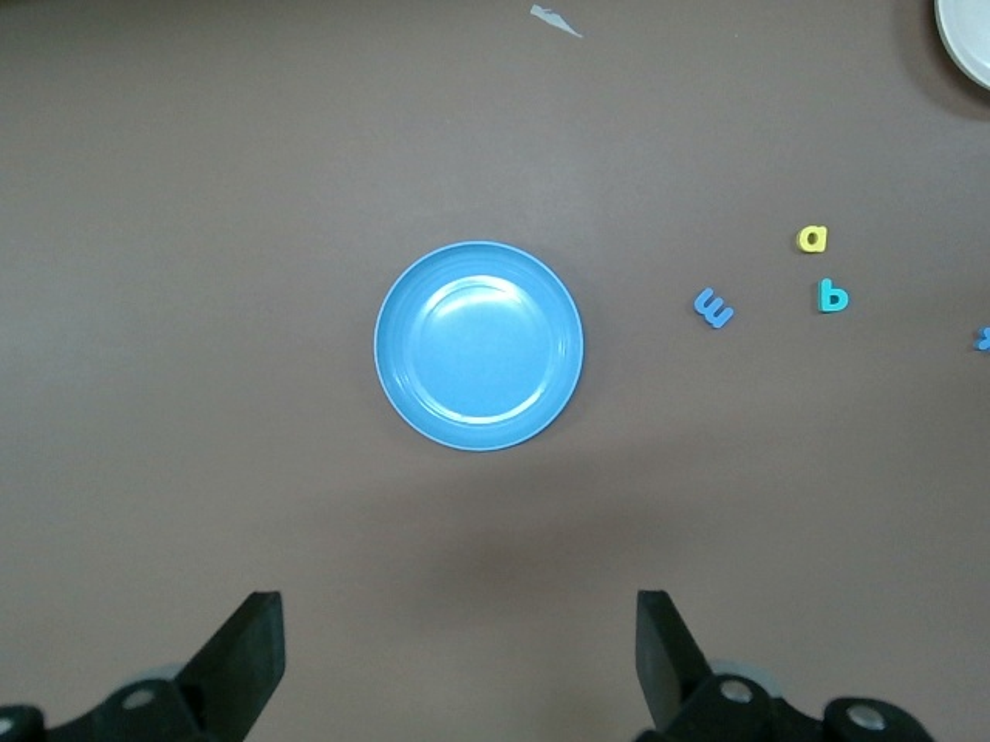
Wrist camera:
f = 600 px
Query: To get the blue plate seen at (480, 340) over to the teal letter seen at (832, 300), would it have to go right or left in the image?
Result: right
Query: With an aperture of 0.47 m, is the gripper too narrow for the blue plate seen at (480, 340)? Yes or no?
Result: no
